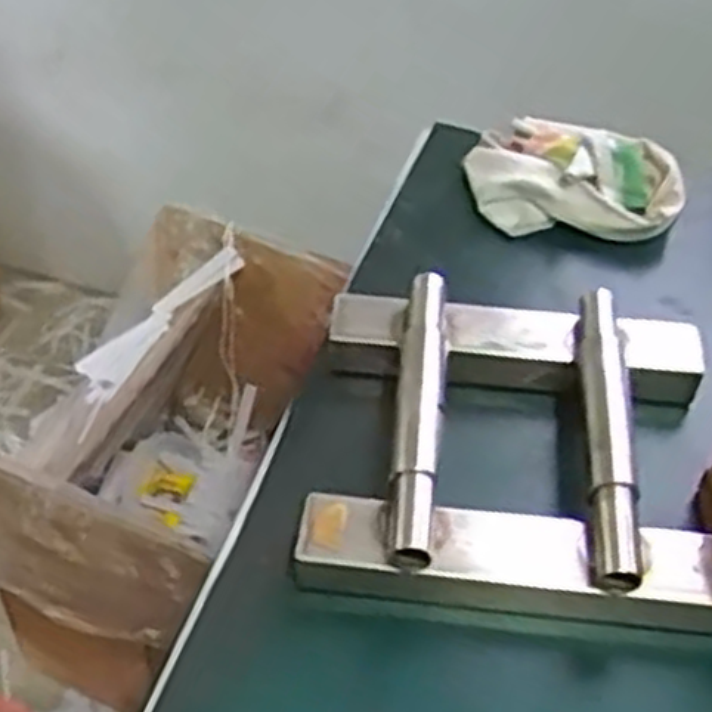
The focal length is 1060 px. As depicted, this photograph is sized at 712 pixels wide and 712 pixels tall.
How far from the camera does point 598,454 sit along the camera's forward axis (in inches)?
19.77

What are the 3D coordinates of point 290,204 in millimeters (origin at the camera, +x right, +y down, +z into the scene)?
(-93, -214, 1508)

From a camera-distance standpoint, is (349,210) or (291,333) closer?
(291,333)

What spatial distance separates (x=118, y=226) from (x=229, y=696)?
1135 mm

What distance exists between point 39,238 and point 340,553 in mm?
1204

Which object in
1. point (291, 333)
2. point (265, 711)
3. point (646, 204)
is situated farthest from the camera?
point (291, 333)

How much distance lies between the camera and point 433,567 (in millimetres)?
470

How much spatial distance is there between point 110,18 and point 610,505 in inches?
46.77

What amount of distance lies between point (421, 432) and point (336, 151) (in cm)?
96.9

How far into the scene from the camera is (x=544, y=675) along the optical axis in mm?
470

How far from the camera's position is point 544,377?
57.3 centimetres

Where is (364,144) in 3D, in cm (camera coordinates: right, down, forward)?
(1.0, -27.4, 138.3)

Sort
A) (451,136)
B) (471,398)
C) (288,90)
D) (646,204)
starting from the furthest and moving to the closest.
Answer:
(288,90), (451,136), (646,204), (471,398)

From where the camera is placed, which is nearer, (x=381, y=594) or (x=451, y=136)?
(x=381, y=594)

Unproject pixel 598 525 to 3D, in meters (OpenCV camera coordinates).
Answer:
(0.108, 0.076, 0.477)

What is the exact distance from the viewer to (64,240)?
1.55m

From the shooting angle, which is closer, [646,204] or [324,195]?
[646,204]

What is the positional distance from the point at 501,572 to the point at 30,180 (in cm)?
120.5

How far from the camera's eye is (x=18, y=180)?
1506mm

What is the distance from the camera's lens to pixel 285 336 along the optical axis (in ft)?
3.84

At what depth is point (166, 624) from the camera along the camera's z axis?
0.87 metres

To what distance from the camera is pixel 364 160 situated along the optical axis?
1394mm

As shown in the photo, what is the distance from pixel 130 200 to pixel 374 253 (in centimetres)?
93.9
